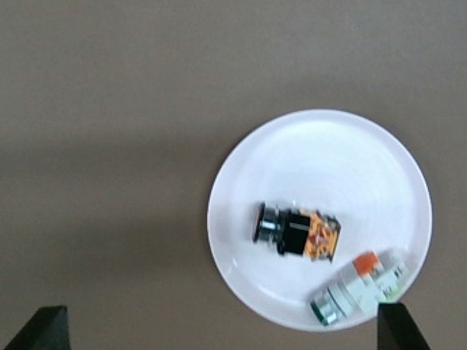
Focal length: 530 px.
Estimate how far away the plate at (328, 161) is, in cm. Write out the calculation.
Physical size: about 18.5 cm
Opposite edges: (230, 288), (406, 151)
Apparent size = sqrt((406 - 230)^2 + (288 - 151)^2) = 223 px
Distance from the camera = focal length * physical size / apparent size = 530 * 18.5 / 223 = 44.0 cm
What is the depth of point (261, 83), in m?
0.440
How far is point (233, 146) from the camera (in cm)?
44.4
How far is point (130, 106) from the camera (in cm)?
44.2
